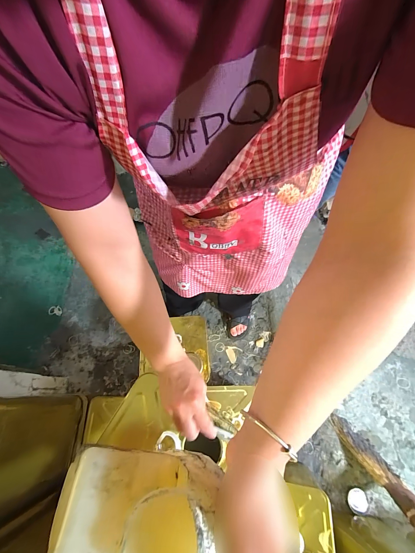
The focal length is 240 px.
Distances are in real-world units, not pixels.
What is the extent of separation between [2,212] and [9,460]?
1410 millimetres

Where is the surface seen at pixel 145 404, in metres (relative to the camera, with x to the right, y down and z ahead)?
(-0.126, 0.264, 0.465)

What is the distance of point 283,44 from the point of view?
0.167 metres

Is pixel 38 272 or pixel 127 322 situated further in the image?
pixel 38 272

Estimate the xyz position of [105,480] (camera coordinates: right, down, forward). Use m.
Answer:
(-0.118, 0.237, 0.255)

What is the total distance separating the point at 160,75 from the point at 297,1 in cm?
9.7

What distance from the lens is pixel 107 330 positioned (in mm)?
1155

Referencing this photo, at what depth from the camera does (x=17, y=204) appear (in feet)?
4.711

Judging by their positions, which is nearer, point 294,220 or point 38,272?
point 294,220

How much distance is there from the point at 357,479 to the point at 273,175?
1.185 meters

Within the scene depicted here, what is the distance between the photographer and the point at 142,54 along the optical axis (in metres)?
0.180

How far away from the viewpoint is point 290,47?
16.7cm

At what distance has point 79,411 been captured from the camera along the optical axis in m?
0.735

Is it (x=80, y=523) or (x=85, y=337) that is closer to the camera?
(x=80, y=523)

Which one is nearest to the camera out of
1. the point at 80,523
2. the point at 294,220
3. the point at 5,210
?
the point at 80,523

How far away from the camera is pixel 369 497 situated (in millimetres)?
867

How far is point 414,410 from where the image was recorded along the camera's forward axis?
995 millimetres

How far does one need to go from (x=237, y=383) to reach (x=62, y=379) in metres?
0.795

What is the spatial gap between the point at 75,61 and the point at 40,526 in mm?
847

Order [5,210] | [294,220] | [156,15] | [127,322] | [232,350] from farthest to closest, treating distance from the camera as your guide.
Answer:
[5,210], [232,350], [294,220], [127,322], [156,15]

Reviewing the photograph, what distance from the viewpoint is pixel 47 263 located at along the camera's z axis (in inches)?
50.66

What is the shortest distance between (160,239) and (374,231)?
459 millimetres

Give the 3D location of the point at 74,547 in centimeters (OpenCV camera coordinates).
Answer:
(-13.5, 27.7, 21.9)
